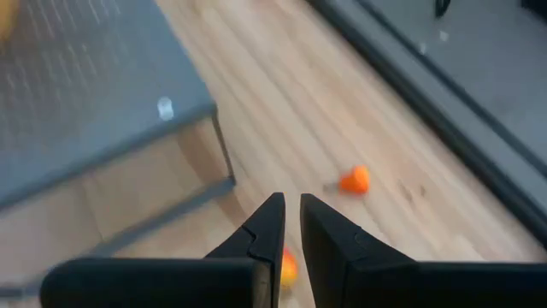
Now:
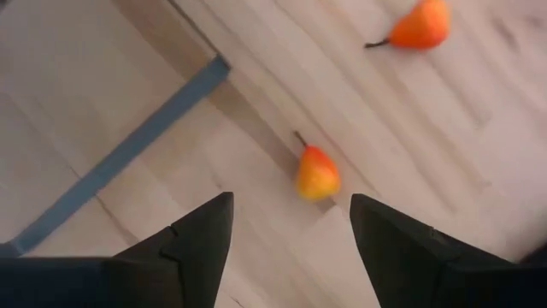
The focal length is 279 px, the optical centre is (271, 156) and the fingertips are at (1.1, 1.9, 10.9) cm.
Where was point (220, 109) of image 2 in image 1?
[224, 210]
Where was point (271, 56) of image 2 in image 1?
[264, 182]
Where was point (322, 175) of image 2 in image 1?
[286, 264]
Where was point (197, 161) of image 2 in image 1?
[197, 245]
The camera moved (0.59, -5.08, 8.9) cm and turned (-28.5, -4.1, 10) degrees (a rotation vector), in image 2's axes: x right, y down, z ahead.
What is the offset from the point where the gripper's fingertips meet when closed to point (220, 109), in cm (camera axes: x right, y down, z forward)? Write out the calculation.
In image 1: (224, 210)
Lens distortion: small
Without the rotation = (224, 210) rotated by (28.5, 4.1, -10) degrees = (242, 75)
Shift in y = 75 - 109 = -34 px
Pixels from centre = 75 - 156 = -81 px
Depth = (focal length * move down - pixels from centre * move ahead) / shift = (279 * (-5.08) - (-81) * 8.9) / (-34) = (-1417.32 - (-720.9)) / (-34) = -696.42 / (-34) = 20.5 cm
Right of the camera = (x - centre x) * depth / focal length = (220 - 271) * 20.5 / 279 = -3.7 cm
Down from the camera = (y - centre y) * depth / focal length = (109 - 156) * 20.5 / 279 = -3.5 cm
Offset = (right, down, depth) - fingertips = (-3.7, -3.5, 20.5) - (1.1, 1.9, 10.9) = (-4.8, -5.4, 9.6) cm
Would the fingertips close on that exact spot? no
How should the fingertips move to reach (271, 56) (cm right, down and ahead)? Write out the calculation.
In image 1: (264, 182)
Lens distortion: small, but the point shifts too little to triangulate reliably
Depth ~ 20.2 cm
Right of the camera = (x - centre x) * depth / focal length = (271 - 271) * 20.2 / 279 = 0.0 cm
Down from the camera = (y - centre y) * depth / focal length = (56 - 156) * 20.2 / 279 = -7.2 cm
Offset = (right, down, depth) - fingertips = (0.0, -7.2, 20.2) - (1.1, 1.9, 10.9) = (-1.1, -9.1, 9.3) cm
Would the fingertips close on that exact spot? no
